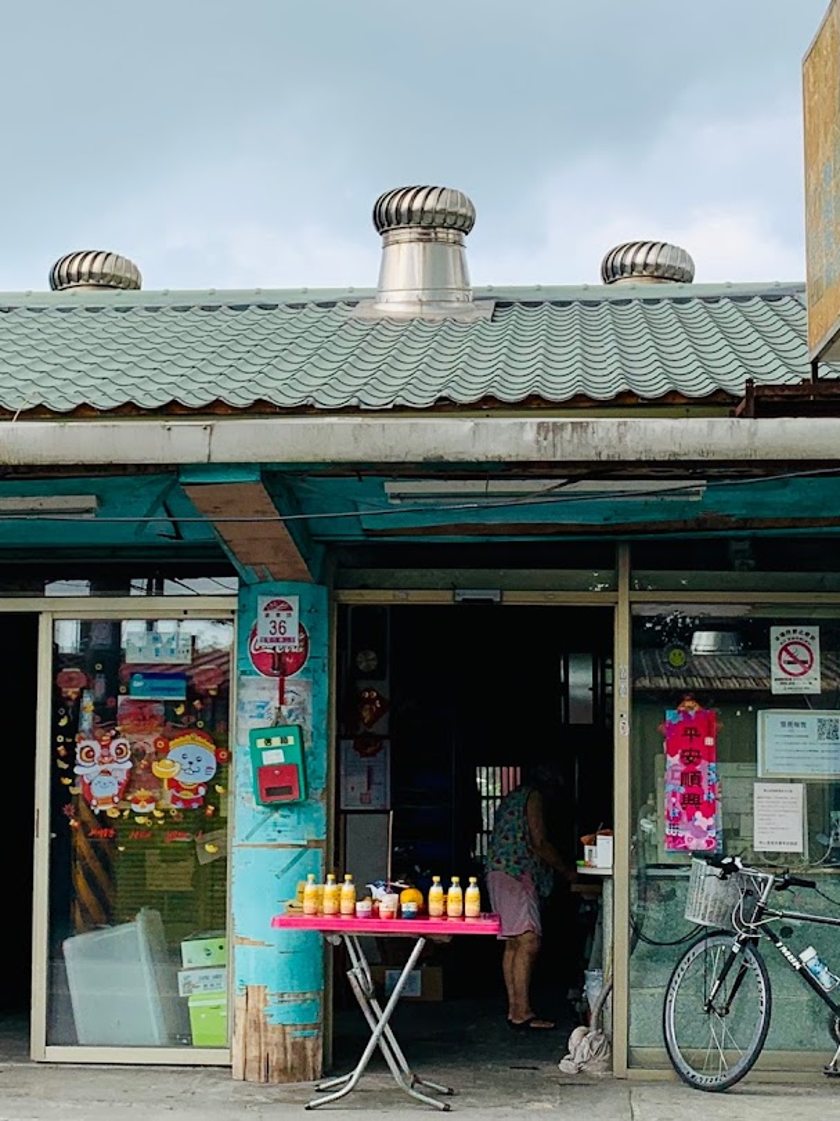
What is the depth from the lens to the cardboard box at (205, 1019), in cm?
985.2
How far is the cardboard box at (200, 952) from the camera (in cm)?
991.4
